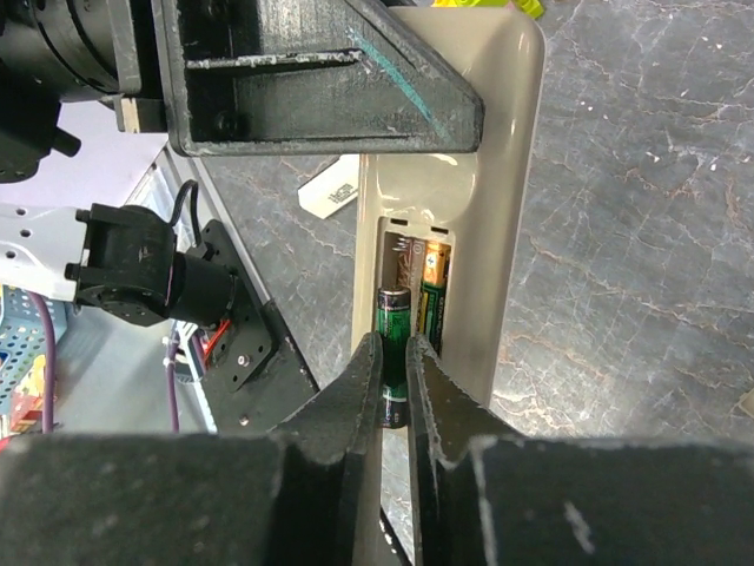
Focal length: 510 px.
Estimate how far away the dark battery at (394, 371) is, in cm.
14.5
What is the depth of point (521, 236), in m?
0.344
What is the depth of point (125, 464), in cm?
3.3
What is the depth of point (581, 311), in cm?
30.8
